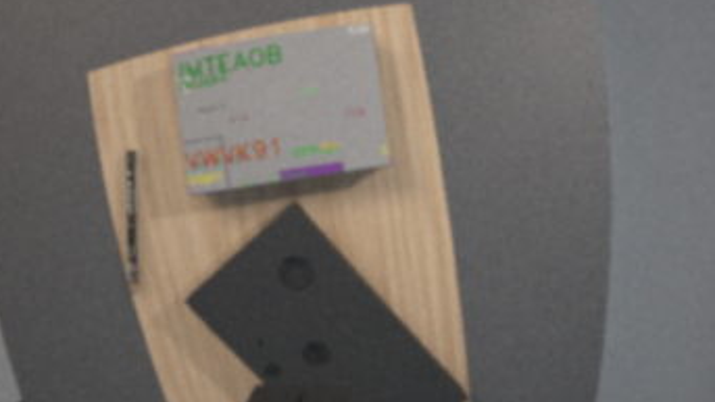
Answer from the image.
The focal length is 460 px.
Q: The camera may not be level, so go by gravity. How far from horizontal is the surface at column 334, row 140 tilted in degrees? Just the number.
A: 0
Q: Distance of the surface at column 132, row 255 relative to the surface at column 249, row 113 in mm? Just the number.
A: 130
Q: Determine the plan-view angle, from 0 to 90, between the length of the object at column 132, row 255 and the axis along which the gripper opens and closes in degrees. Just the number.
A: 87
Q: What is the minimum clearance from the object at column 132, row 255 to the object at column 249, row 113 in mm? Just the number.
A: 40
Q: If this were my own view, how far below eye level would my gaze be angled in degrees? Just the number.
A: 83
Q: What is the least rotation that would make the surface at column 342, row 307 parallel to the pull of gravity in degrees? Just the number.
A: 90
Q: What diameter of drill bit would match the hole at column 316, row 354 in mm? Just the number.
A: 19
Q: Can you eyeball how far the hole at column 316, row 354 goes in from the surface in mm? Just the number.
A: 7
